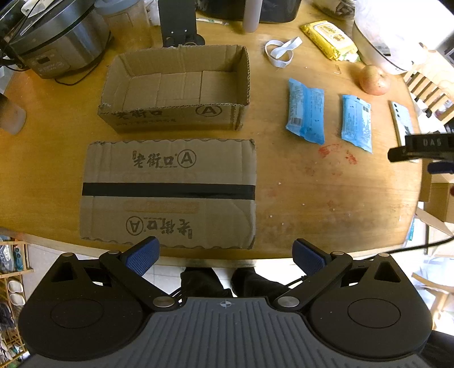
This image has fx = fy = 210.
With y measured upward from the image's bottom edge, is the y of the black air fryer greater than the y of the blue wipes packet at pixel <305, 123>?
Yes
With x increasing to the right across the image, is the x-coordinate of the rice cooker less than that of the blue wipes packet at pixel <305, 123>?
Yes
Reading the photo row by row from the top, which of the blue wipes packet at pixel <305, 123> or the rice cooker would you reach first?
The rice cooker
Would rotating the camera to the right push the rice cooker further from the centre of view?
Yes
